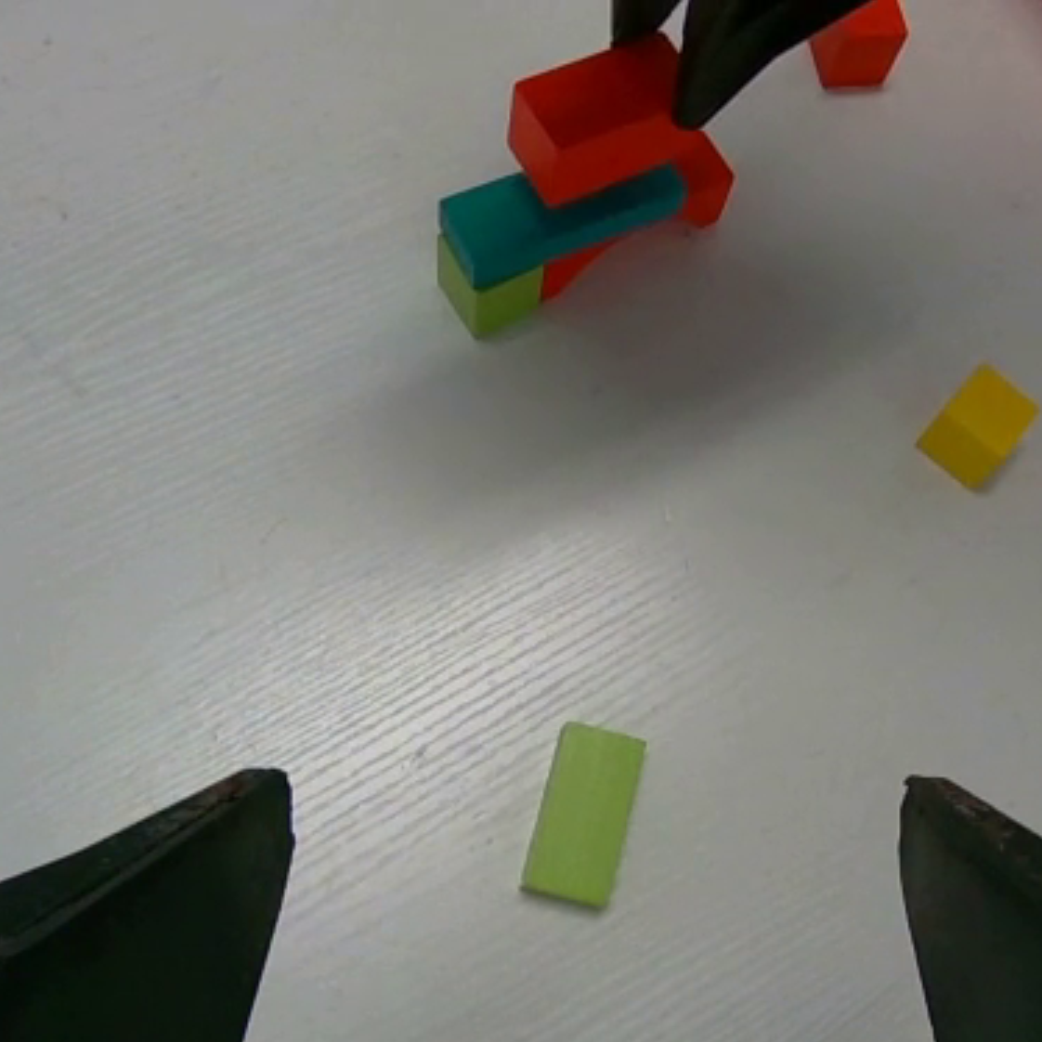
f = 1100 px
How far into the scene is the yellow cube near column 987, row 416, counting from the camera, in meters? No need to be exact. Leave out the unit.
0.35

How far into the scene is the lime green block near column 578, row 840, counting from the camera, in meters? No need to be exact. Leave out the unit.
0.31

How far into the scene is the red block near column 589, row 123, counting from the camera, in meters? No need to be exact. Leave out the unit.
0.30

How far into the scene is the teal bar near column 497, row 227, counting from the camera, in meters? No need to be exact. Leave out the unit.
0.33

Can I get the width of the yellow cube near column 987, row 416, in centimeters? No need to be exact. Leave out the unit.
3

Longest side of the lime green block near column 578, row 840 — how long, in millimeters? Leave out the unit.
50

